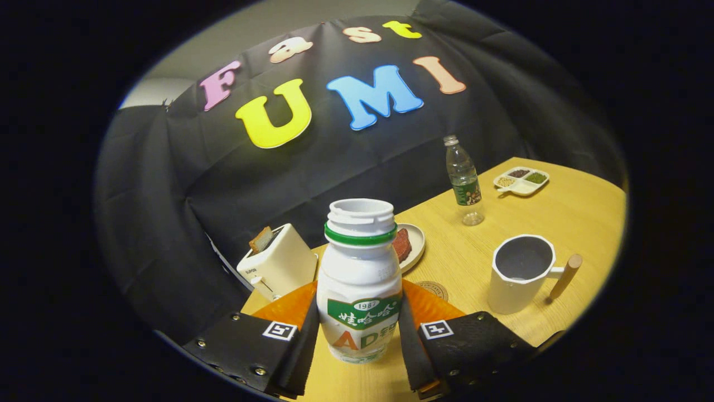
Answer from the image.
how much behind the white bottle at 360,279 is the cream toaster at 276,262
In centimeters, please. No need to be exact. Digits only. 23
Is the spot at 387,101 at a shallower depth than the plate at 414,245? no
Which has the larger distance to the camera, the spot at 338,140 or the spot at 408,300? spot at 338,140
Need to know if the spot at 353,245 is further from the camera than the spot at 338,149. no
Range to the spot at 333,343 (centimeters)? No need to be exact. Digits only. 10
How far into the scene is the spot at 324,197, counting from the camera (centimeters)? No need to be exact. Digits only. 66
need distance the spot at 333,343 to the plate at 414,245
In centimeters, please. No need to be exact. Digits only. 31
